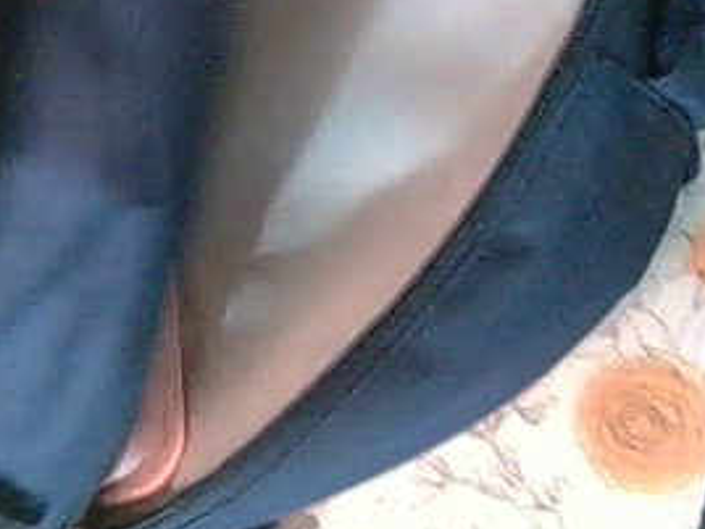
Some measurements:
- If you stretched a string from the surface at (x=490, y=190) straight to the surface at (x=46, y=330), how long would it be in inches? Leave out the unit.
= 4.3
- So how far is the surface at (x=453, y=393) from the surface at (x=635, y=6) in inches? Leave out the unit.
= 4.2
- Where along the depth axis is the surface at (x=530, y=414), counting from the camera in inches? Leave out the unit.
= 12.9
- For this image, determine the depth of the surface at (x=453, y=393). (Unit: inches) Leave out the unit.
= 10.6
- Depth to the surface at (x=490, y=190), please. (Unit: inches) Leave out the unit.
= 9.6
